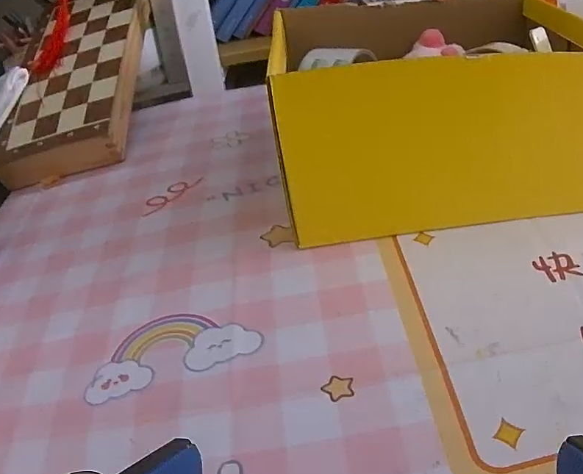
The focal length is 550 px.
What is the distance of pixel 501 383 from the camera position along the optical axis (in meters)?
0.241

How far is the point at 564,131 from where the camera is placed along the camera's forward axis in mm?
309

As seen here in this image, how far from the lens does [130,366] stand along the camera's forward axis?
0.297m

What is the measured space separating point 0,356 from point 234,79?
481 mm

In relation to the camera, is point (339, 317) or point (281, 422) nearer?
point (281, 422)

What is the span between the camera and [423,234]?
35.1cm

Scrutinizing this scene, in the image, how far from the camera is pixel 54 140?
20.04 inches

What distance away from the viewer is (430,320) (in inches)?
11.25

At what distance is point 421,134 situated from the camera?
312 mm

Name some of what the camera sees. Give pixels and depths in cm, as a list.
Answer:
- pink toy (433,42): 45.9 cm

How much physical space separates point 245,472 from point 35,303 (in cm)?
22.2

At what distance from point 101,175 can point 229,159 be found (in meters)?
0.134

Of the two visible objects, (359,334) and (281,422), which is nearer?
(281,422)

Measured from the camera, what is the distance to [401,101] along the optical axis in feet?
0.985

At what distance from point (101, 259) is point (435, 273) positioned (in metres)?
0.241

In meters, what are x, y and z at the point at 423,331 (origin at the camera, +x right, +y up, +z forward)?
(0.069, -0.049, 0.280)

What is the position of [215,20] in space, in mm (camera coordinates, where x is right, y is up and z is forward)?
(-109, 292, 700)

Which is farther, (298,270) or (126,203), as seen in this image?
(126,203)
